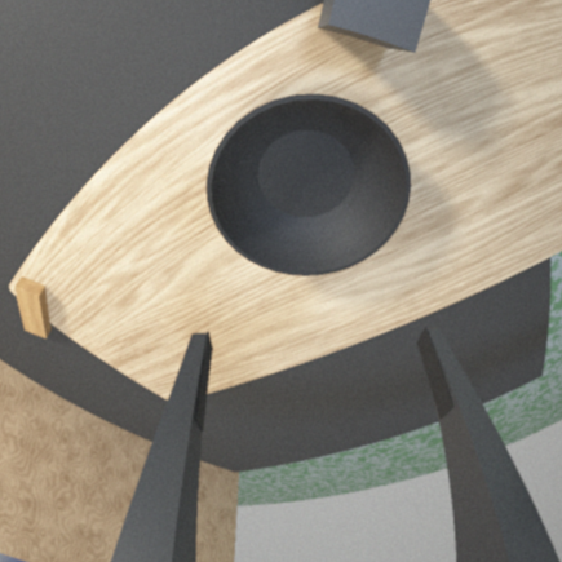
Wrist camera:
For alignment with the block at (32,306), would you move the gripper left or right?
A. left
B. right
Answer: A
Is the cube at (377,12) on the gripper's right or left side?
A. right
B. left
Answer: A
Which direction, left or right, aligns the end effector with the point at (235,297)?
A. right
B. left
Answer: B
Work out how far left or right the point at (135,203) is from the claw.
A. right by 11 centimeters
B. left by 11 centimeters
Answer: B
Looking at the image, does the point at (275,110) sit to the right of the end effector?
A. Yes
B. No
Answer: B
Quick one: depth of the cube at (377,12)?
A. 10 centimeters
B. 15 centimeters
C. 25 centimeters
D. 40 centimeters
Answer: A
